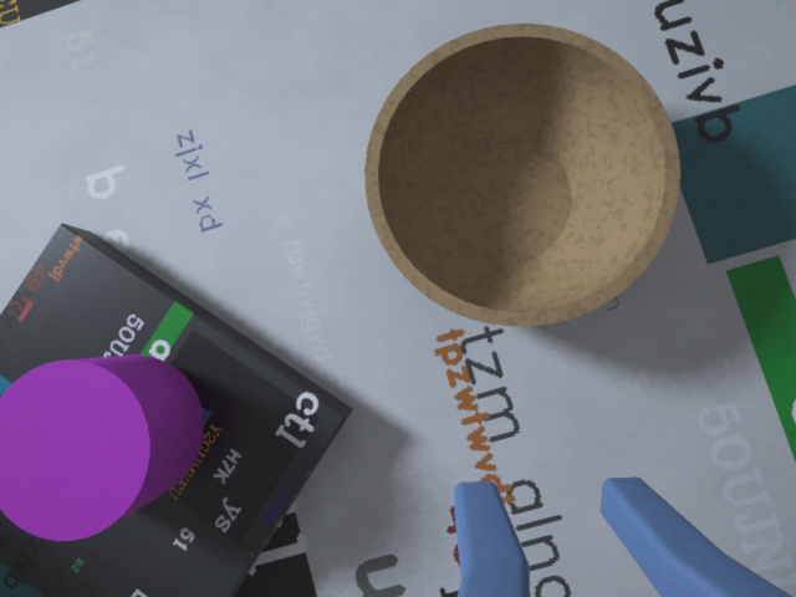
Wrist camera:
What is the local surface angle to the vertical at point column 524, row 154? Around 90°.
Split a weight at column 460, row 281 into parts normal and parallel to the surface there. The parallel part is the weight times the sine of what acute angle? Around 46°.
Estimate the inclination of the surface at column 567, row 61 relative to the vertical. Around 9°.
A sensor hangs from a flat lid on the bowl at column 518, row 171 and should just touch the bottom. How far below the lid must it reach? Around 2.9 centimetres.
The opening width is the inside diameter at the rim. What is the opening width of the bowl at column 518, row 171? Around 8.8 centimetres.
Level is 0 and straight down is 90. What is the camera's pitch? Around 84°.
